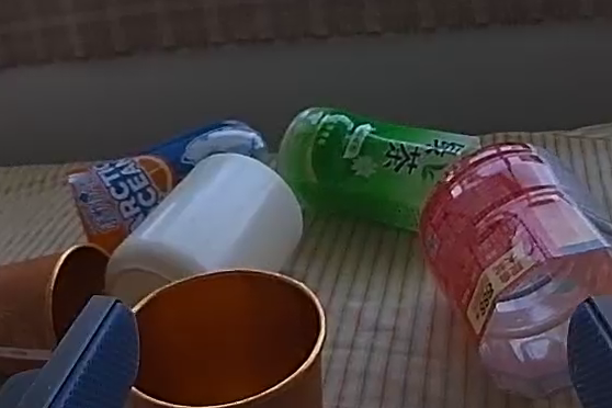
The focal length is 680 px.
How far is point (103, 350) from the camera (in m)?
0.096
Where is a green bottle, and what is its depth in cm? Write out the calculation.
Pixel: (344, 163)
Edge pixels: (365, 218), (383, 122)
Size in pixels = √((383 − 365)² + (218 − 122)²) = 98 px
Real size ≈ 5.8 cm
Depth = focal length × real size ÷ size in pixels = 680 × 5.8 ÷ 98 = 40.2 cm
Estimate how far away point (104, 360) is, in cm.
9.7
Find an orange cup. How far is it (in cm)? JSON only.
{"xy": [247, 372], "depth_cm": 24.7}
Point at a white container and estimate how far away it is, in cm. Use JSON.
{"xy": [229, 214], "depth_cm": 32.1}
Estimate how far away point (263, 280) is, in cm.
23.3
